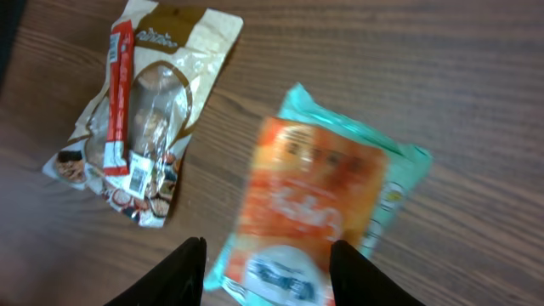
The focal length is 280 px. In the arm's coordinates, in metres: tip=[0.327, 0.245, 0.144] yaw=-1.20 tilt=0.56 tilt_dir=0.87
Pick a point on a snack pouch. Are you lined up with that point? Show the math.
Snack pouch: at (270, 268)
Spot straight below the gripper: (283, 238)
Offset right in the image: about -0.006 m
Offset up in the image: about -0.014 m
Image right, in the arm's axes = (cos(yaw), sin(yaw)) = (cos(-1.20), sin(-1.20)) = (0.362, -0.932)
Image up, in the arm's axes = (-sin(yaw), cos(yaw)) = (0.932, 0.362)
Move = offset right * image right + offset up * image up = -0.006 * (0.362, -0.932) + (-0.014) * (0.932, 0.362) = (-0.015, 0.001) m
Target = tip + move = (0.327, 0.245) + (-0.015, 0.001) = (0.312, 0.246) m
Distance to move = sqrt((-0.015)^2 + 0.001^2) = 0.015 m
Lined up (within 0.02 m)? 0.015 < 0.02, so yes
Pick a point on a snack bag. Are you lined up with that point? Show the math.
Snack bag: at (184, 36)
Spot straight below the gripper: (283, 238)
Offset right in the image: about -0.132 m
Offset up in the image: about 0.160 m
Image right, in the arm's axes = (cos(yaw), sin(yaw)) = (cos(-1.20), sin(-1.20)) = (0.362, -0.932)
Image up, in the arm's axes = (-sin(yaw), cos(yaw)) = (0.932, 0.362)
Move = offset right * image right + offset up * image up = -0.132 * (0.362, -0.932) + 0.160 * (0.932, 0.362) = (0.101, 0.181) m
Target = tip + move = (0.327, 0.245) + (0.101, 0.181) = (0.428, 0.426) m
Distance to move = sqrt(0.101^2 + 0.181^2) = 0.207 m
Lined up (within 0.02 m)? 0.207 >= 0.02, so no
